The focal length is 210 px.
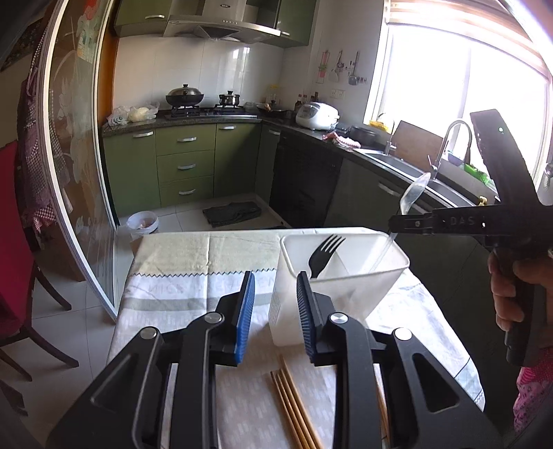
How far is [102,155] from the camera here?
1058 millimetres

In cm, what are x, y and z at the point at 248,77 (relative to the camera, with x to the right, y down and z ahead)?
(-27.0, -152.5, 177.9)

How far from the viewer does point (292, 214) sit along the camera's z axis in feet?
5.15

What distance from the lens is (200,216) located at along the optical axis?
1707 mm

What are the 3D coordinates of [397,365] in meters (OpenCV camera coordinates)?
(0.043, 0.049, 0.054)

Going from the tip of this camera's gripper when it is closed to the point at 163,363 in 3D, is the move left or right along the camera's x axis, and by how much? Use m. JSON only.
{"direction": "left", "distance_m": 0.044}

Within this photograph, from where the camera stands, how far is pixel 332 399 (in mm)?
200

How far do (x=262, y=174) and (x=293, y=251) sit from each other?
1645 mm

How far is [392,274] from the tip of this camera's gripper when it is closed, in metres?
0.14

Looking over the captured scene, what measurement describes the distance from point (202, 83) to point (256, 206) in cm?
131.4

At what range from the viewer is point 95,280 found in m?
0.65

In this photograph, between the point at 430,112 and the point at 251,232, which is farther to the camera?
the point at 430,112

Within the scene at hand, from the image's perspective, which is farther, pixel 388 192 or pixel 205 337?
pixel 388 192

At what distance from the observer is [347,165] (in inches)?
41.52

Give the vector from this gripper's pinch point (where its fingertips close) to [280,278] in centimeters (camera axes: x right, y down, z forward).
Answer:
(0.6, 1.7, 7.7)

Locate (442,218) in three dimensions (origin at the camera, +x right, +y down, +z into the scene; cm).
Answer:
(16.7, -0.8, 16.4)

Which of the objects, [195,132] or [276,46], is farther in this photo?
[276,46]

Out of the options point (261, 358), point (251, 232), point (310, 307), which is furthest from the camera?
point (251, 232)

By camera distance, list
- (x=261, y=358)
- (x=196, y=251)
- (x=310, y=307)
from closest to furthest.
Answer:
(x=310, y=307), (x=261, y=358), (x=196, y=251)

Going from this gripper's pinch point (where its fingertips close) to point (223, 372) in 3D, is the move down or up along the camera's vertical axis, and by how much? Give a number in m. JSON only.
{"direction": "down", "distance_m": 0.151}

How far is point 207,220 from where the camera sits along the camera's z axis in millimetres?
1673

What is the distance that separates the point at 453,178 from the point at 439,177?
0.10m

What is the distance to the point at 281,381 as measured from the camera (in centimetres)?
21.9

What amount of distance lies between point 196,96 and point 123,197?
3.160 feet

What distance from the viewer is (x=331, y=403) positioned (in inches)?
7.65

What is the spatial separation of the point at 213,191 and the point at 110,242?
96.8cm

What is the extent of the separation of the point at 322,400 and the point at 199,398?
24.8 cm
